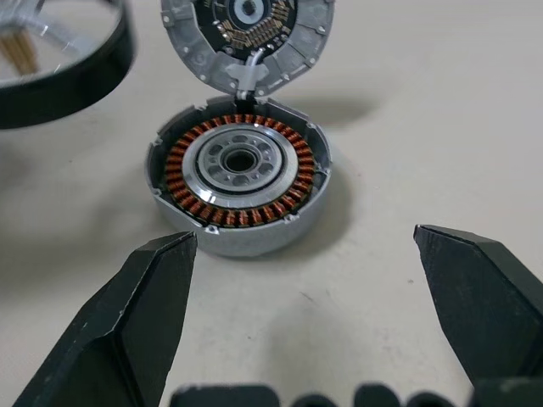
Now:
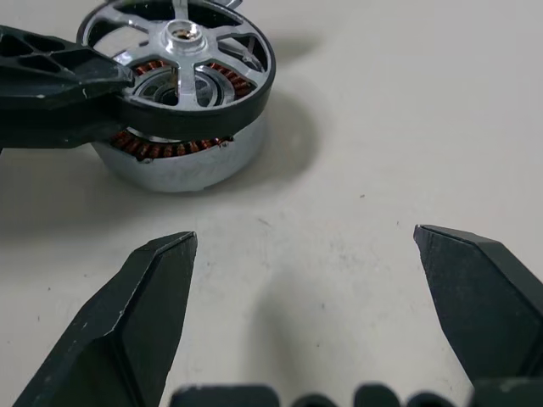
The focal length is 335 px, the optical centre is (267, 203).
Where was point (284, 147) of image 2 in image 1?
[332, 215]
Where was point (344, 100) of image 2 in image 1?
[396, 171]
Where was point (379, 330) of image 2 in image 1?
out of view
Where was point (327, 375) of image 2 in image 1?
out of view
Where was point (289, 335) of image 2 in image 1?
out of view
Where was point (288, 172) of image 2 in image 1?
[334, 243]
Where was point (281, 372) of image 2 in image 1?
out of view
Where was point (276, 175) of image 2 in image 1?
[322, 244]
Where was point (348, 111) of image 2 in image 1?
[399, 183]
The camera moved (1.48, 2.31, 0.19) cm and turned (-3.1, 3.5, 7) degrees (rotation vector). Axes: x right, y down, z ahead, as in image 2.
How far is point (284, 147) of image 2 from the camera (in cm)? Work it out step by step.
Same point in image 1: (332, 215)
Lens distortion: small
With the camera's turn undone = (332, 215) rotated by (3.1, -3.5, -7) degrees = (311, 190)
Disparity in y = 190 - 147 = 43 px
Pixels from centre = 190 - 203 = -13 px
Depth = (focal length * move down - pixels from centre * move ahead) / disparity = (335 * 2.31 - (-13) * 0.19) / 43 = (773.85 - (-2.47)) / 43 = 776.32 / 43 = 18.1 cm
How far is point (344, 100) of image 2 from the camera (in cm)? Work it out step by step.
Same point in image 1: (396, 171)
Lens distortion: small
With the camera's turn undone = (396, 171) rotated by (3.1, -3.5, -7) degrees = (368, 139)
Disparity in y = 139 - 100 = 39 px
Pixels from centre = 139 - 203 = -64 px
Depth = (focal length * move down - pixels from centre * move ahead) / disparity = (335 * 2.31 - (-64) * 0.19) / 39 = (773.85 - (-12.16)) / 39 = 786.01 / 39 = 20.2 cm
